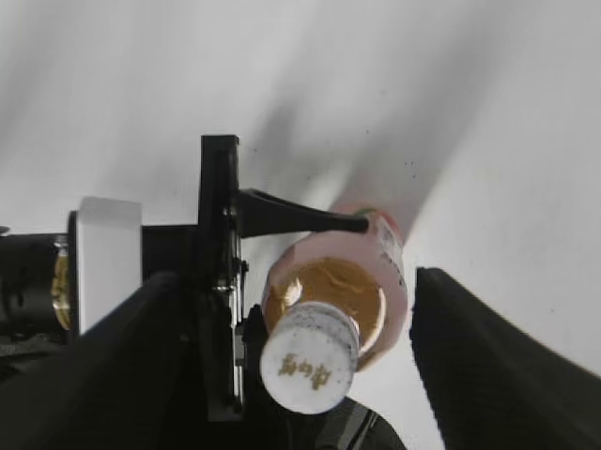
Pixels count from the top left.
<question>Which side would I find the bottle @ (x=343, y=339) on relative to my fingers, left or right?</question>
<answer>right</answer>
<question>How far must the end effector move forward until its tips are level with the bottle @ (x=343, y=339)? (in cm) Just the number.</question>
<answer>0.7</answer>
<question>Is the closest approach of the TCP's axis to the white cap @ (x=312, y=347) within 1 centimeter? True or false?</question>
<answer>False</answer>
<question>As seen by the hand camera, should the hand move up or down to line up on the bottle @ (x=343, y=339)?</question>
<answer>down</answer>
